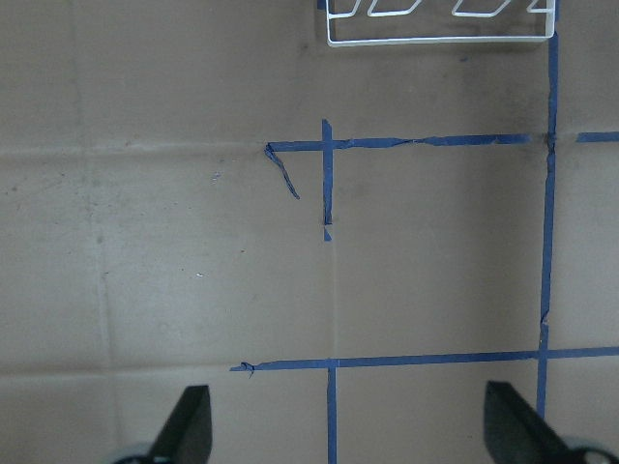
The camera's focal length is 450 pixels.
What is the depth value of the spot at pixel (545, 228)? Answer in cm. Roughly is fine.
49
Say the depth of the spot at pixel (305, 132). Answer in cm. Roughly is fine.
47
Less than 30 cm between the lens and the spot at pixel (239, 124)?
no
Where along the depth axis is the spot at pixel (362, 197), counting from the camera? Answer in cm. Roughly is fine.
48
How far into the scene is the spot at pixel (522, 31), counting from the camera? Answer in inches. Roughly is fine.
18
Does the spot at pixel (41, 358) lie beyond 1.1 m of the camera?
no
